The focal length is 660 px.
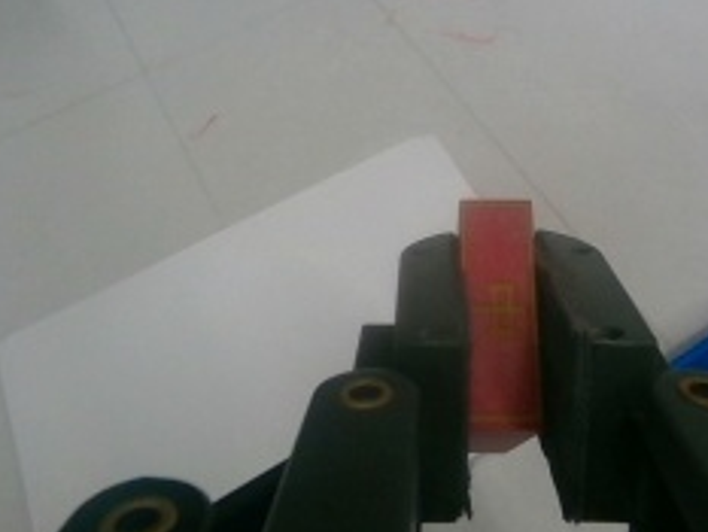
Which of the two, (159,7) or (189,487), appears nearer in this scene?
(189,487)

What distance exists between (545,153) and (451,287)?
0.452 feet

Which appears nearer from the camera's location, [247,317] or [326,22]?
[247,317]

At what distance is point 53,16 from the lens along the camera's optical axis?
288 mm

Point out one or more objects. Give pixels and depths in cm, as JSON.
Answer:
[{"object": "white paper sheet", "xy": [220, 345], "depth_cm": 20.0}, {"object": "small red rectangular block", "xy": [499, 323], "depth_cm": 9.1}]

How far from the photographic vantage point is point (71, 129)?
0.255 metres

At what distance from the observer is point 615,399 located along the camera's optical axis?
0.072 meters

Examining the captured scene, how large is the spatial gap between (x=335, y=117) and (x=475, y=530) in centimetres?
14.4

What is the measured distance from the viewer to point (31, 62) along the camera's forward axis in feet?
0.907

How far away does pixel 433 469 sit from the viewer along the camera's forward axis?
7.8cm

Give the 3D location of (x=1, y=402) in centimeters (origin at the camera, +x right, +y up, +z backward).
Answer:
(-10.1, -4.0, -20.6)

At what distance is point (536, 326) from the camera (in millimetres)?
91

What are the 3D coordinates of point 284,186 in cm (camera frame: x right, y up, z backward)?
(-2.2, 2.7, -22.5)

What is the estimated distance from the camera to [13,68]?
0.276m

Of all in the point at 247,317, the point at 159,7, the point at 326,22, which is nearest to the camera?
the point at 247,317

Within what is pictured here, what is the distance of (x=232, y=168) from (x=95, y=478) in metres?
0.105

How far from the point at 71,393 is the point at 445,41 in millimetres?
172

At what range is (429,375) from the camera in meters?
0.077
